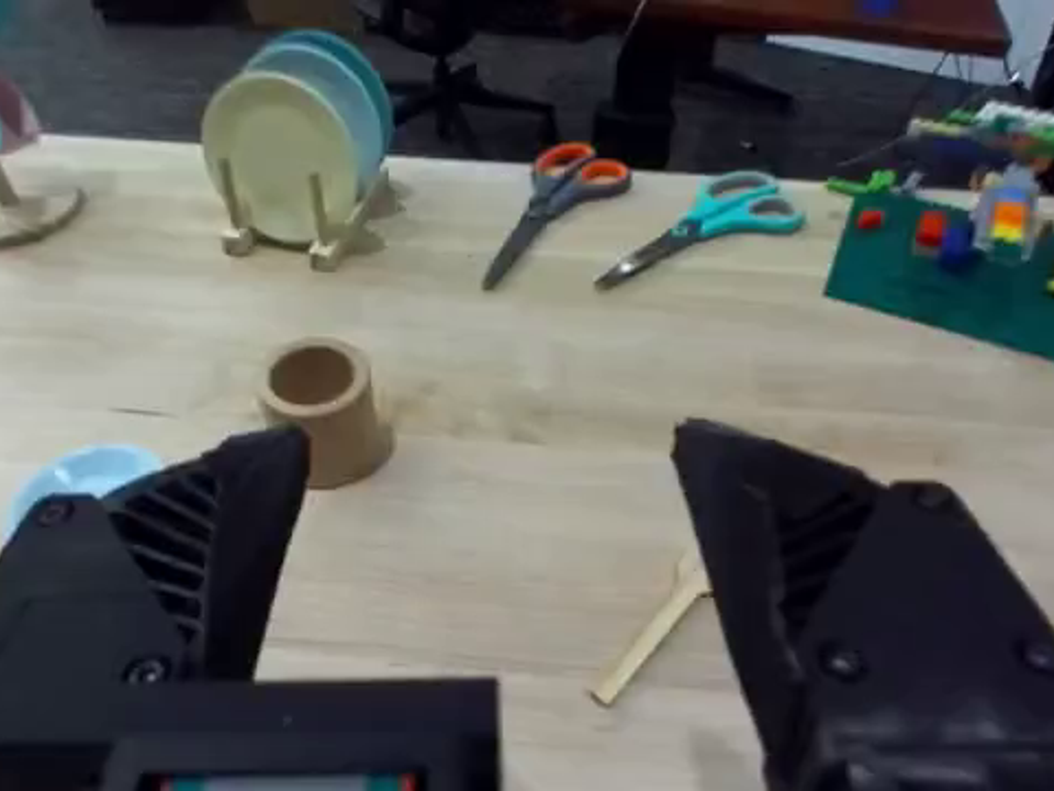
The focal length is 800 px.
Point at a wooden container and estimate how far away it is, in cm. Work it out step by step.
Pixel: (319, 407)
Opposite edges: (300, 341), (350, 481)
Apparent span = √((350 − 300)² + (481 − 341)²) = 149 px
True span ≈ 7.9 cm
Distance = focal length × true span ÷ apparent span = 800 × 7.9 ÷ 149 = 42.4 cm
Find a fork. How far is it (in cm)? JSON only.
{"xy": [653, 629], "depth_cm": 37.2}
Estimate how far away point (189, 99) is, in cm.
255.8
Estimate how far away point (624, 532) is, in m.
0.415
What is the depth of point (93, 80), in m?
2.636
